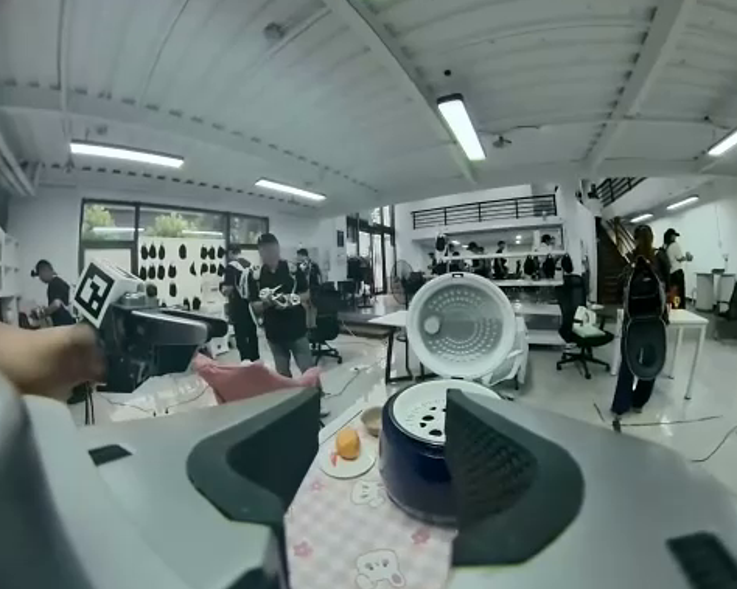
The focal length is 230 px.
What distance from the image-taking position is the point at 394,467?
0.38 m

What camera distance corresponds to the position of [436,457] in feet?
1.05

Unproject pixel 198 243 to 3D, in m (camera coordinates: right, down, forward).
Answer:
(-3.143, -0.891, 3.777)

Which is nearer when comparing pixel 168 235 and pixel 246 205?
pixel 168 235

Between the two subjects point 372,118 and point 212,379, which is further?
point 372,118

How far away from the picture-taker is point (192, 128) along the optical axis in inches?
70.35

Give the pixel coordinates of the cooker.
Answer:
(417, 473)

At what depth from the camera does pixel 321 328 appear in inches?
126.49

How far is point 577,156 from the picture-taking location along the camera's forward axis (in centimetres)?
236.5

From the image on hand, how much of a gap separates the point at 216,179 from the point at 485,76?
4046 millimetres

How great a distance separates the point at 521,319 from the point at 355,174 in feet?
10.74

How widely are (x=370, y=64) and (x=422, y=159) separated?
1912 mm

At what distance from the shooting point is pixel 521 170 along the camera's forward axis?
9.948ft

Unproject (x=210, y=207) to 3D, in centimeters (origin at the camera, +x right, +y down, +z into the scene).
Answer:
(-301.4, -159.3, 385.0)

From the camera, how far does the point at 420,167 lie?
3.33 m

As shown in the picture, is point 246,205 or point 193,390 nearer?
point 193,390

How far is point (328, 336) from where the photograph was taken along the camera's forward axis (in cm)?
321.8

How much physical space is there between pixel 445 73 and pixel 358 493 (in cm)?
252.3
